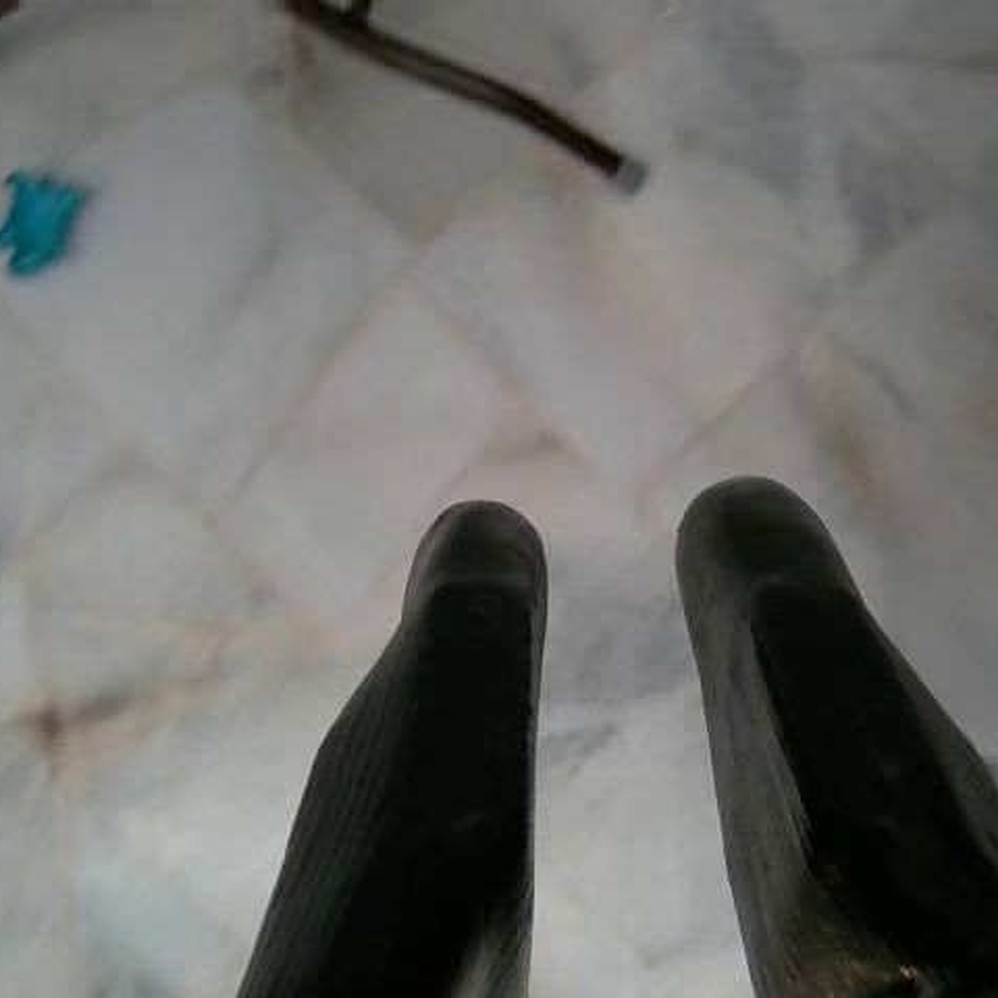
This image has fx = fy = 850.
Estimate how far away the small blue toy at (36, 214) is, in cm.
80.1
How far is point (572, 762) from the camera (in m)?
0.65
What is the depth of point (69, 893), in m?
0.70
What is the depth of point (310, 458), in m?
0.70
